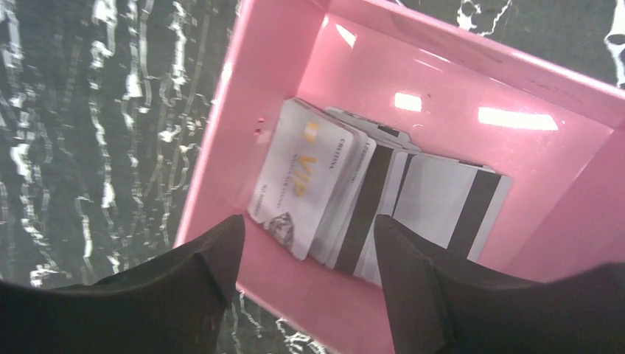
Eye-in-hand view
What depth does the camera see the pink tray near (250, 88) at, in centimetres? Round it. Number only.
15
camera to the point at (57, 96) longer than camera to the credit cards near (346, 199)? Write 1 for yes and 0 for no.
1
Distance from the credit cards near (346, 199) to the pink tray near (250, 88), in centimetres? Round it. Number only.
8
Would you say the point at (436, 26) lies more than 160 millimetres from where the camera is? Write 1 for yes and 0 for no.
0
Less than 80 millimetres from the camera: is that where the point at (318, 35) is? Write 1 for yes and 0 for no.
0
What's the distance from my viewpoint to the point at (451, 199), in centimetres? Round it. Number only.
18
